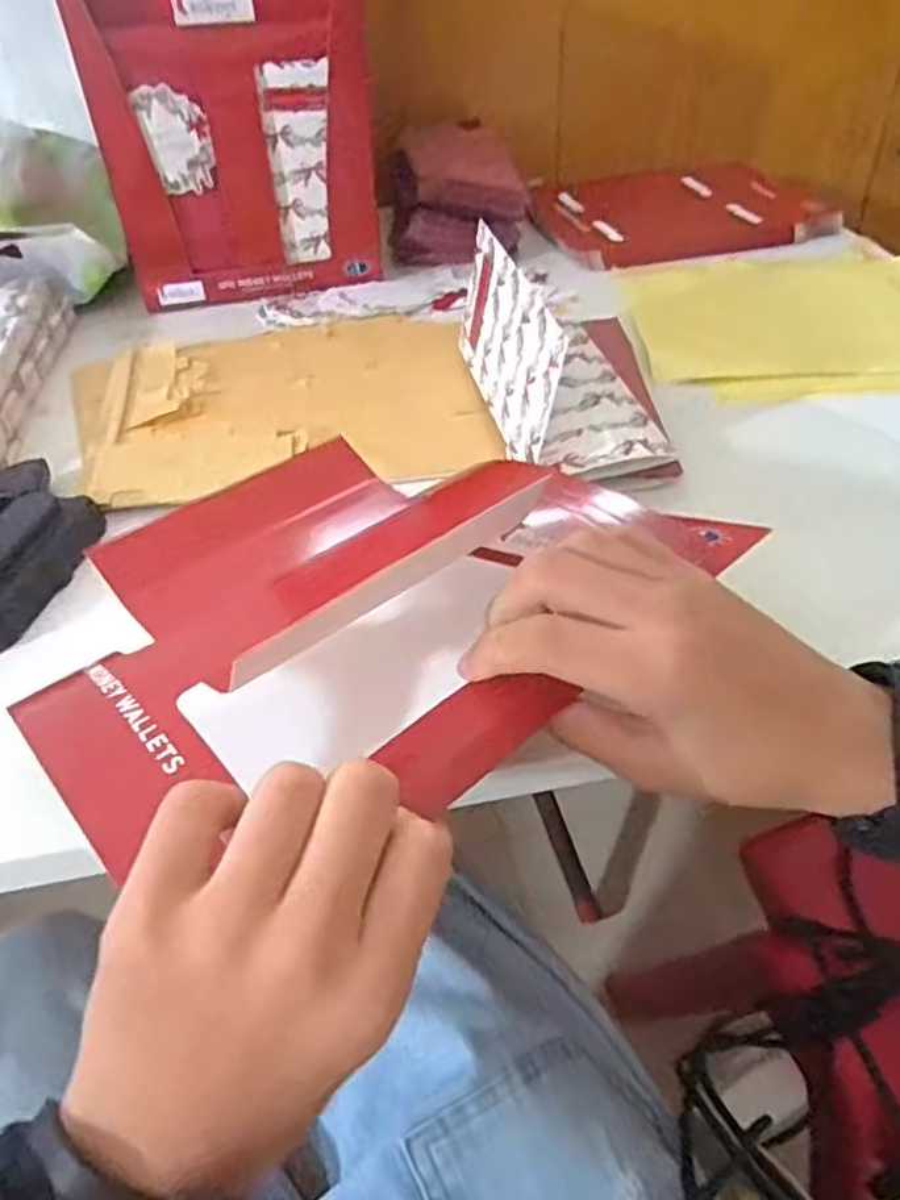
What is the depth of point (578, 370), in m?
0.44
